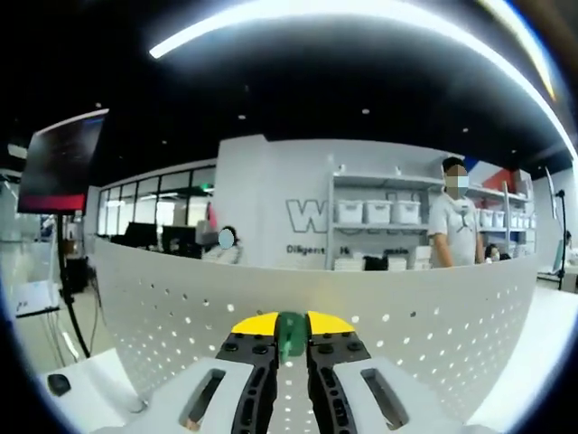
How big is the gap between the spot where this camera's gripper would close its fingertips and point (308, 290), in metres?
0.010

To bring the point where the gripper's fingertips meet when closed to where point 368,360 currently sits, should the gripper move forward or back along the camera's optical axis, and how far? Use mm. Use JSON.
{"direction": "back", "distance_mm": 74}

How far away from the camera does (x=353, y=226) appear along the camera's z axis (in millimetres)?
1951

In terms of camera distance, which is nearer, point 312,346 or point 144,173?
point 312,346

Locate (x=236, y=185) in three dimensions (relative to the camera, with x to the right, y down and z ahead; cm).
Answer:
(-81.9, -54.8, 266.2)

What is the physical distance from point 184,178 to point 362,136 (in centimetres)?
356.9

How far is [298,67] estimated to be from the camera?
58.99 inches

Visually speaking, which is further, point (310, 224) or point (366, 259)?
point (310, 224)

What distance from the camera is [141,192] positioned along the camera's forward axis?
12.412ft

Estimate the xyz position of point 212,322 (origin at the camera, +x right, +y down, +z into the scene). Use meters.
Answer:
(-0.073, 0.090, 0.147)

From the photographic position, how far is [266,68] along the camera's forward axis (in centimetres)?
151.4

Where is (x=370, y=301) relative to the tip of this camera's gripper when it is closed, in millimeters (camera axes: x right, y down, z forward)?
(48, 4, 1)

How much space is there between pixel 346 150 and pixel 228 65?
1976mm

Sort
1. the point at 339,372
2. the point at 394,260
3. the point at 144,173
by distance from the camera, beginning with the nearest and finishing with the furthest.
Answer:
1. the point at 339,372
2. the point at 394,260
3. the point at 144,173

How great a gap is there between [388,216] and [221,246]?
195.3cm

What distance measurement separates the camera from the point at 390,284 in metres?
0.128

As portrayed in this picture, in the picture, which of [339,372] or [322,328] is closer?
[339,372]

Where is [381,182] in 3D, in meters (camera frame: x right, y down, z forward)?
(1.089, -0.506, 2.130)

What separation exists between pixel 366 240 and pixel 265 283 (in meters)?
2.477

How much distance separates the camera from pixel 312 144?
8.872 feet

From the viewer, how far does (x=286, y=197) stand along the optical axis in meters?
2.712

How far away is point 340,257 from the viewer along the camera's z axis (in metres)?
2.442

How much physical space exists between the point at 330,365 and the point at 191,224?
3929 millimetres

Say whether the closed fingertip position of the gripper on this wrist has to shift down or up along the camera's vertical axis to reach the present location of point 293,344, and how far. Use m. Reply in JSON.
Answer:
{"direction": "down", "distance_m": 0.043}

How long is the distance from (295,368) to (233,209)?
2.660m

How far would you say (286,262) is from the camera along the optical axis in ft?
8.639

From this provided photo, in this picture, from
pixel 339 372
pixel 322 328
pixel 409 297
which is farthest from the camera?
pixel 409 297
